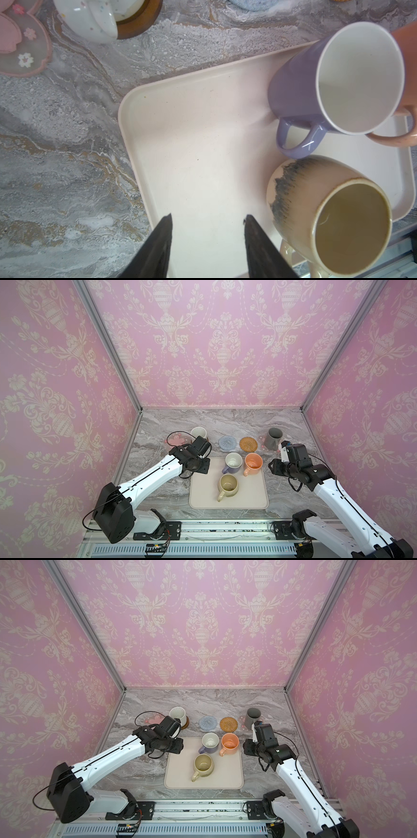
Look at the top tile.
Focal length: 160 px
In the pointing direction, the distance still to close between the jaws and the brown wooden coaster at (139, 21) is 15.0 centimeters.
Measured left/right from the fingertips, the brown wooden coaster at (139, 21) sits 7.3 centimeters to the left.
